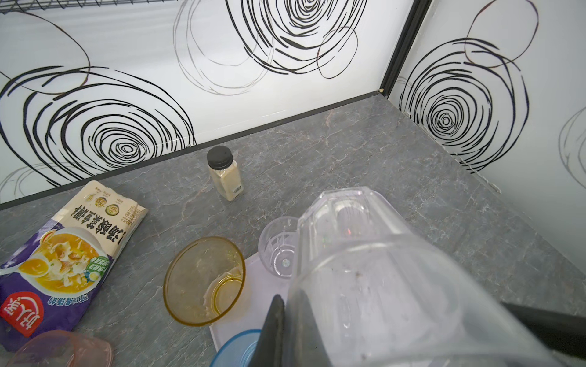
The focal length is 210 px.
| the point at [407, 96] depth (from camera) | 64.6 centimetres. |
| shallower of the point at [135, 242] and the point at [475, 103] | The point at [135, 242]. |
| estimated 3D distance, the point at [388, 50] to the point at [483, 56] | 22.5 centimetres. |
